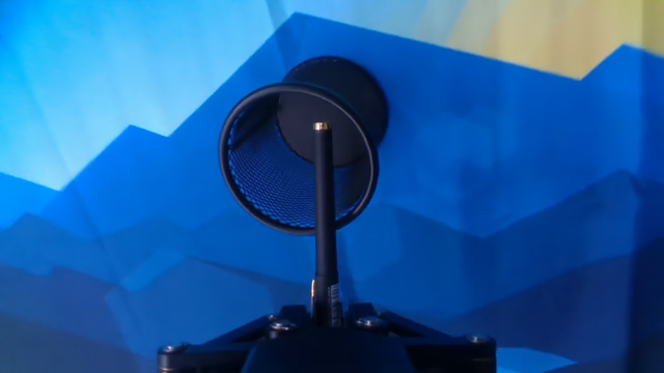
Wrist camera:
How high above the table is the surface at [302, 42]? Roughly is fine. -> It's 0 millimeters up.
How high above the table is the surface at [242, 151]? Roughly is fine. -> It's 75 millimeters up.
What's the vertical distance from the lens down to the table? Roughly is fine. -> The camera is at 324 millimeters.
